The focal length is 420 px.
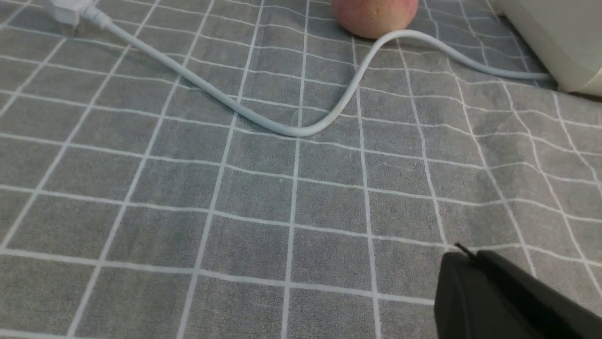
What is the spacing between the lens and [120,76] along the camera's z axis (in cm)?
30.0

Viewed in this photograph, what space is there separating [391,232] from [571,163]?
0.188 metres

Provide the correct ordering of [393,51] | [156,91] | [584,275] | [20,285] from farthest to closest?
1. [393,51]
2. [156,91]
3. [584,275]
4. [20,285]

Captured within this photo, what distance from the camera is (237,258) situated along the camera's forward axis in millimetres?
220

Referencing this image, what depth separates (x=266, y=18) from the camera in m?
0.402

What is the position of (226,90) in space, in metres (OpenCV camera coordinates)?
(-0.057, -0.063, 0.316)

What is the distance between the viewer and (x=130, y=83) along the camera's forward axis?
29.7cm

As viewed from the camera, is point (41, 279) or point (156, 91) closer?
point (41, 279)

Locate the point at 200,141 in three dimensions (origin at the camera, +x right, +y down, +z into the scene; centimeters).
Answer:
(-6.6, -2.2, 27.2)

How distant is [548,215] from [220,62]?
0.264 metres

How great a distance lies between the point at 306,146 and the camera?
290mm

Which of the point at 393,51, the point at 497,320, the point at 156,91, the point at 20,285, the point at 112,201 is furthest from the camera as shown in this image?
the point at 393,51

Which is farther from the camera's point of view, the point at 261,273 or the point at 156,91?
the point at 156,91

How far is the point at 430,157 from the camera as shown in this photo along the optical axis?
309 mm

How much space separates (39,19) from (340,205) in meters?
0.272

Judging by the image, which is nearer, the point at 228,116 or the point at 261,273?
the point at 261,273

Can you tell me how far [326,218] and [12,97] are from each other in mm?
208

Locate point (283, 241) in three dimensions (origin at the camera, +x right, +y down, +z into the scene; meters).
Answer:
(-0.011, 0.037, 0.232)

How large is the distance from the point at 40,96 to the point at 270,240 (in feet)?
0.577

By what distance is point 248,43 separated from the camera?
36.6 cm

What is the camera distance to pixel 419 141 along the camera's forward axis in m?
0.319

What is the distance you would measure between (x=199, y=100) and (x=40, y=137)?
0.325 ft

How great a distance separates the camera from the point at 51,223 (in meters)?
0.212
